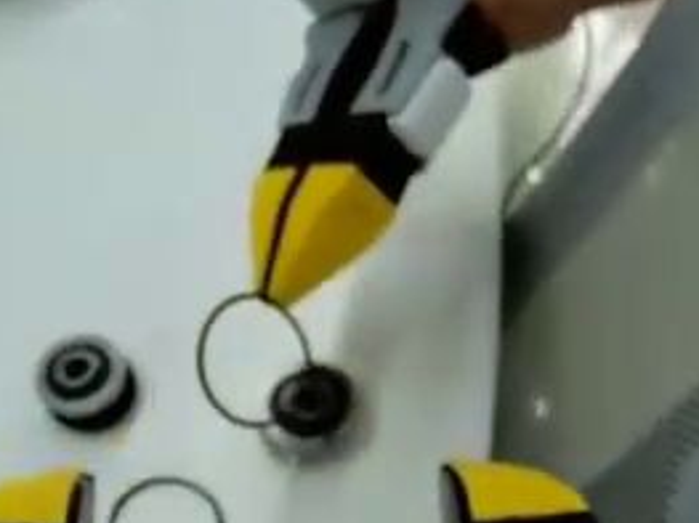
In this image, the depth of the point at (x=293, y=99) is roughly 21.8 centimetres.
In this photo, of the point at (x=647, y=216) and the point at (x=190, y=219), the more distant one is the point at (x=190, y=219).
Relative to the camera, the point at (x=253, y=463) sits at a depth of 21.3 centimetres.
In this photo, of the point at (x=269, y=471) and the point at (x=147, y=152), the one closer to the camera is the point at (x=269, y=471).
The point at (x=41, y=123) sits 38.8 centimetres from the camera.
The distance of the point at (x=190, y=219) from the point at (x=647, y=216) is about 24.5 centimetres.
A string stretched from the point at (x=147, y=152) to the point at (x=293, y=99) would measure 18.2 centimetres.
